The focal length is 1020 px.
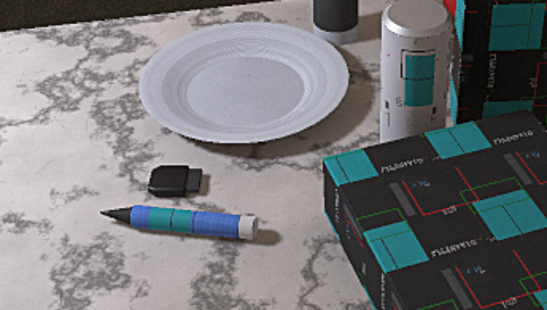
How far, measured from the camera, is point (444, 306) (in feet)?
2.084

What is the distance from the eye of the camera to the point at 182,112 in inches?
34.84

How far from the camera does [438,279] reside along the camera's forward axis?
653mm

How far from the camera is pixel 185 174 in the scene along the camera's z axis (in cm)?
82.3

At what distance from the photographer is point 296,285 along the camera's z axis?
28.94 inches

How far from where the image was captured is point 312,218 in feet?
2.583

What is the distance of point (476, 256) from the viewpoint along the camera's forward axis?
666 millimetres
